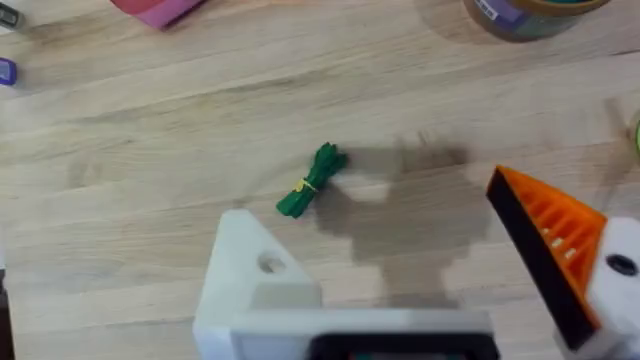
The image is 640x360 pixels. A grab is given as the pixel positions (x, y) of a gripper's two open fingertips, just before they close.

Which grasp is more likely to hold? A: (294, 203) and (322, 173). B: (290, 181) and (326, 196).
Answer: B

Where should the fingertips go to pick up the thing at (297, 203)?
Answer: [[298, 172], [327, 194]]

